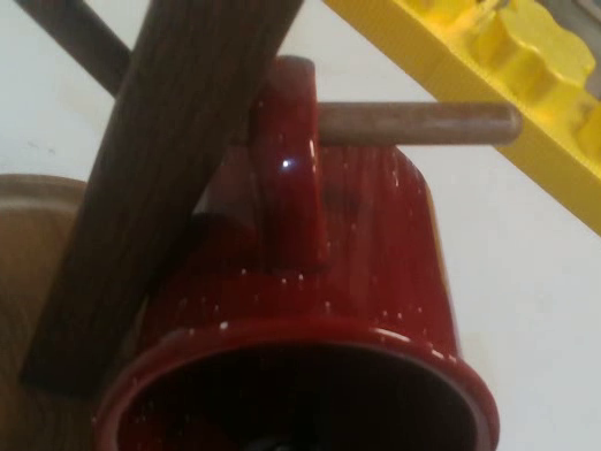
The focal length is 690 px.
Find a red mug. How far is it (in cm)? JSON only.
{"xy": [297, 319], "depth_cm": 13.9}
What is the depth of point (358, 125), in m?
0.150
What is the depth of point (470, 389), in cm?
15.4
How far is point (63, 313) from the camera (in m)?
0.187
